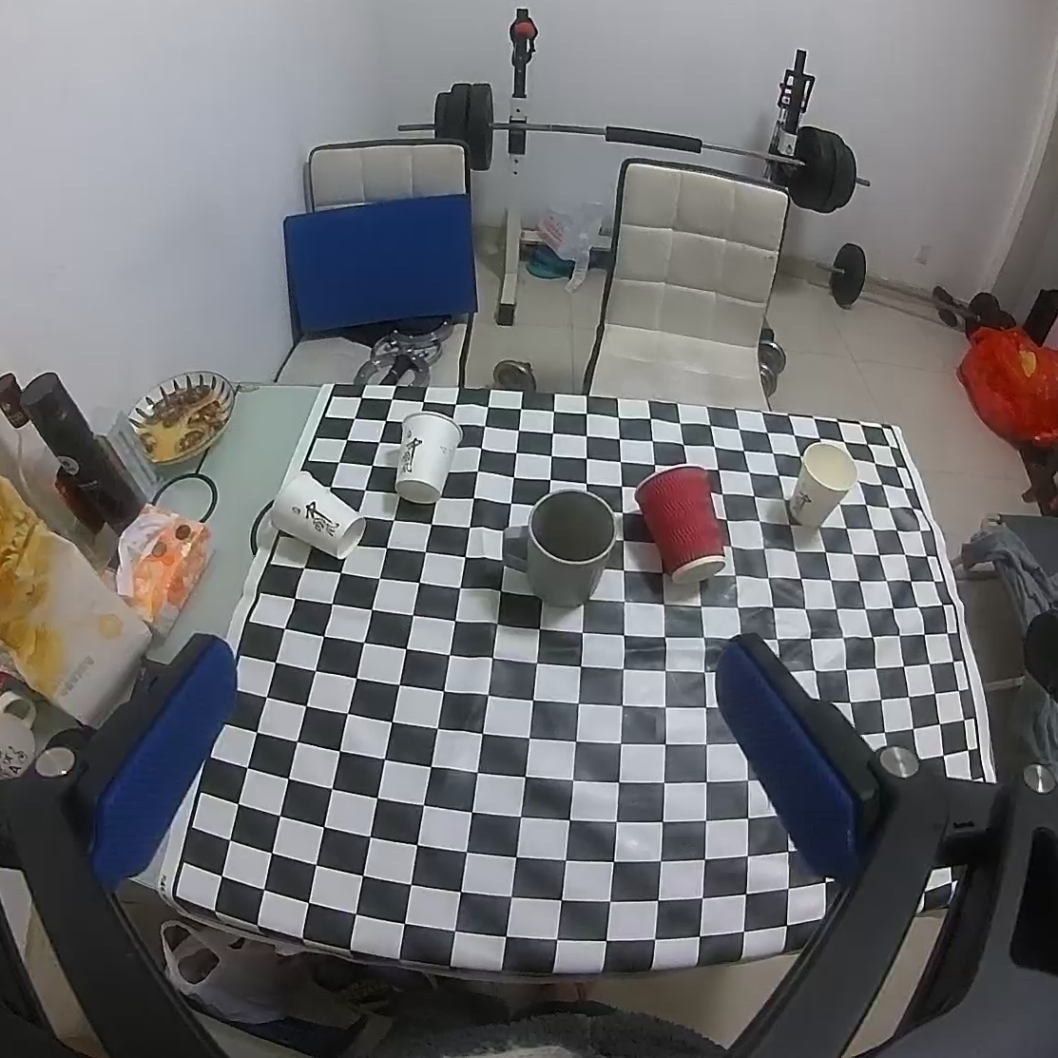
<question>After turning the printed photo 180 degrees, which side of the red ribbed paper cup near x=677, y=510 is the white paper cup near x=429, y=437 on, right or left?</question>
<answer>right</answer>
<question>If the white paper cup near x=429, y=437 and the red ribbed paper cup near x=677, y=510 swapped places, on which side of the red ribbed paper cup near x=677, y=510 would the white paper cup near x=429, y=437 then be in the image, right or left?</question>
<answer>right</answer>
